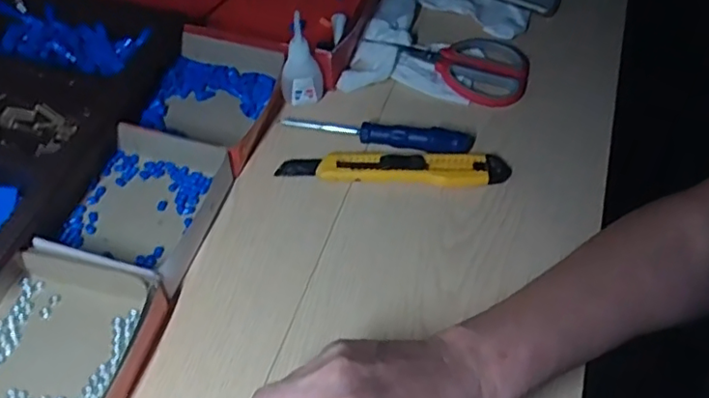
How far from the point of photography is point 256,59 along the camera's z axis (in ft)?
1.781

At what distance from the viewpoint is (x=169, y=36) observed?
22.10 inches

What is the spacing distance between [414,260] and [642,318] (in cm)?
15.3

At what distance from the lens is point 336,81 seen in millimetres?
531

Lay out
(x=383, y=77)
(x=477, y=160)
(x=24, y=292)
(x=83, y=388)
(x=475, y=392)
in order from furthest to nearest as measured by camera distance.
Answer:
(x=383, y=77) > (x=477, y=160) > (x=24, y=292) > (x=83, y=388) > (x=475, y=392)

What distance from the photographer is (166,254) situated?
0.440 m

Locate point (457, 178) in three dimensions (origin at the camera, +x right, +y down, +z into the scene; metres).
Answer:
(0.081, -0.016, 0.475)

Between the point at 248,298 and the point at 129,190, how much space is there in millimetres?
137

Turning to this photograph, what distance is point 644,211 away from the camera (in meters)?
0.392

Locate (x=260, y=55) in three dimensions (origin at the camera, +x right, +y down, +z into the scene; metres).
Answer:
(-0.084, -0.128, 0.539)

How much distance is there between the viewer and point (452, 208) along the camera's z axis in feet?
1.533

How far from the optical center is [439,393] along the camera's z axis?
1.021ft

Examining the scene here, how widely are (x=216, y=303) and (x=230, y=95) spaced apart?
0.662 feet

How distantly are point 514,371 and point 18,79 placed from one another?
477 millimetres

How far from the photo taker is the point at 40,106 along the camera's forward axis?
0.514m

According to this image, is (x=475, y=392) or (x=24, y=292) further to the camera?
(x=24, y=292)

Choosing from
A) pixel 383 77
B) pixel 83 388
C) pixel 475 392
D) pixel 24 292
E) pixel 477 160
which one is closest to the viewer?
pixel 475 392

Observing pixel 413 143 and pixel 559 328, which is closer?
pixel 559 328

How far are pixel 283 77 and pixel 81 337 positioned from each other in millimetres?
254

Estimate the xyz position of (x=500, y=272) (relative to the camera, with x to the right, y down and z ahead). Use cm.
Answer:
(10.8, 5.4, 44.4)

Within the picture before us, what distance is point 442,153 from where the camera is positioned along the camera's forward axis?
491 millimetres

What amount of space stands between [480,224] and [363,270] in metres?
0.103

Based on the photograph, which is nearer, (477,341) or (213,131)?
(477,341)
